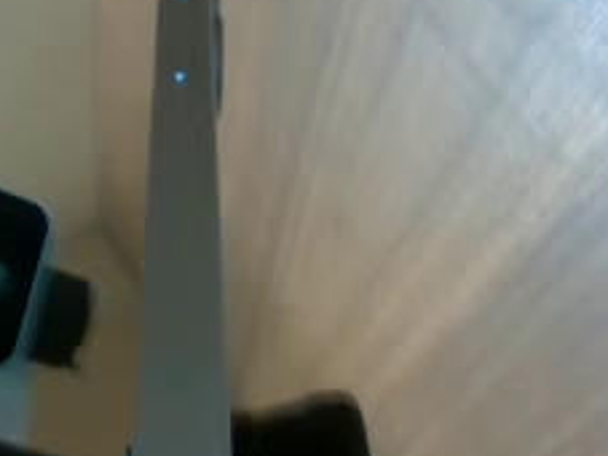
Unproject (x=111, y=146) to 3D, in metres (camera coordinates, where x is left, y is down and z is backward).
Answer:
(0.193, -0.081, -0.845)

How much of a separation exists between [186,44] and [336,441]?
0.064 m

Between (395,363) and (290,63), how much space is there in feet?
0.659

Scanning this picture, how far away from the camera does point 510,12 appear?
35.1cm

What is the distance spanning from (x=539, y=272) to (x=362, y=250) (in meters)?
0.141

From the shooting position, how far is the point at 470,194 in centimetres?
42.5

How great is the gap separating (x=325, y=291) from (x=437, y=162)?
188 mm

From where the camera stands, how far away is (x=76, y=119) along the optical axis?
31.65 inches

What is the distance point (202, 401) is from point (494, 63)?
0.316 m

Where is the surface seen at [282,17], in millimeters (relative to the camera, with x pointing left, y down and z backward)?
(13, -118, -486)

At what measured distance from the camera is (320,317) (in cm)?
62.7

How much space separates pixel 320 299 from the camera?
61.3 centimetres

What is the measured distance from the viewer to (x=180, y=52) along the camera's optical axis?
118 millimetres

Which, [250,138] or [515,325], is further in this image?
[250,138]

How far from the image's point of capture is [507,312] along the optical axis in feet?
1.451

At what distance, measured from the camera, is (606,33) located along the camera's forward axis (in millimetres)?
320

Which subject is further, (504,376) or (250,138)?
(250,138)

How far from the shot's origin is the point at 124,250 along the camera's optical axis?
0.958 m

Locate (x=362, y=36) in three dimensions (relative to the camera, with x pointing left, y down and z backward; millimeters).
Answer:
(-28, -95, -434)

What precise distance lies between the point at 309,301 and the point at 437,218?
0.197m
